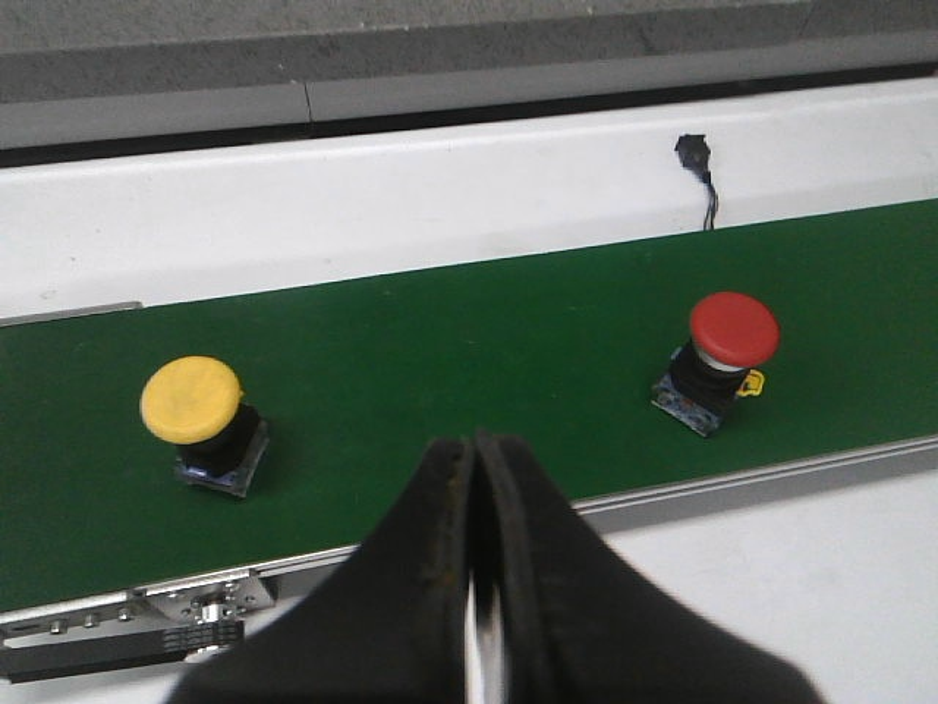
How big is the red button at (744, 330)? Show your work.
Real size: about 3.8 cm
Edges: (691, 330), (778, 330)
Size in pixels = 778 - 691 = 87 px
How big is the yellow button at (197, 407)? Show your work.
Real size: about 3.6 cm
Edges: (159, 369), (220, 430)
Size in pixels = sqrt((220 - 159)^2 + (430 - 369)^2) = 86 px
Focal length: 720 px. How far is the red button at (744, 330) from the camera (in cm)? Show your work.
Distance = focal length * real size / size in pixels = 720 * 3.8 / 87 = 31.4 cm
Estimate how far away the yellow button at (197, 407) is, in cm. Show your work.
Distance = focal length * real size / size in pixels = 720 * 3.6 / 86 = 30.1 cm
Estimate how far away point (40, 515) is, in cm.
33.0
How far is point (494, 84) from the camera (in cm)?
54.8
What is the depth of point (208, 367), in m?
0.300
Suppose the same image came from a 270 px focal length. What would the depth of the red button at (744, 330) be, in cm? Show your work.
Distance = focal length * real size / size in pixels = 270 * 3.8 / 87 = 11.8 cm
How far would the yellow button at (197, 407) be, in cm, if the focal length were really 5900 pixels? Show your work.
Distance = focal length * real size / size in pixels = 5900 * 3.6 / 86 = 247.0 cm
